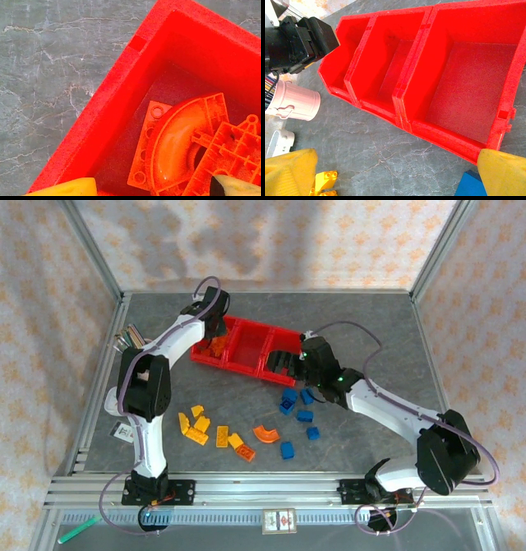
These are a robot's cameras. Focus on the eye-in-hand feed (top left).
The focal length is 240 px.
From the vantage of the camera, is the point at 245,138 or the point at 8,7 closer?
the point at 245,138

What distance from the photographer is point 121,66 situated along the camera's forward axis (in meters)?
0.12

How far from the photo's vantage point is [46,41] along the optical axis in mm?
213

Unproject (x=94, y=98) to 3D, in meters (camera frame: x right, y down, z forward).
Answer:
(-0.017, 0.000, 0.119)

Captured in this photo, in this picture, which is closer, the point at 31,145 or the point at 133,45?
the point at 133,45

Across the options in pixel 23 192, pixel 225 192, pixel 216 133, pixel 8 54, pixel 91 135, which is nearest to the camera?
pixel 225 192

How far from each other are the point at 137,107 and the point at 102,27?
77mm

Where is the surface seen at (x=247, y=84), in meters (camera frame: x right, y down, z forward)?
(0.072, -0.008, 0.144)

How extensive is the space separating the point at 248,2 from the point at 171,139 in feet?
0.46

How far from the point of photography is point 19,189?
7.63 inches

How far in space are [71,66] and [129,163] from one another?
0.09 m

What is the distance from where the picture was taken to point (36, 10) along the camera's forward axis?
0.720 feet

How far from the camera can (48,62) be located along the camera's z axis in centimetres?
21.0

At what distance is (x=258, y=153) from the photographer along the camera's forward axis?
0.13 metres

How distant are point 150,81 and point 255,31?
0.10m

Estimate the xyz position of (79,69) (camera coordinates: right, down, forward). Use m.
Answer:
(-0.042, -0.024, 0.206)

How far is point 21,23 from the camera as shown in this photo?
0.22 meters

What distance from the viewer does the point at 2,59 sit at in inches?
8.44

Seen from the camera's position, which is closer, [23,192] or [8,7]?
[23,192]

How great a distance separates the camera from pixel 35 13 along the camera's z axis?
0.718 ft

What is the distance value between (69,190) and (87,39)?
0.15 m

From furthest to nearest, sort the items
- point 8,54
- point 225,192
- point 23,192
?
point 8,54 → point 23,192 → point 225,192
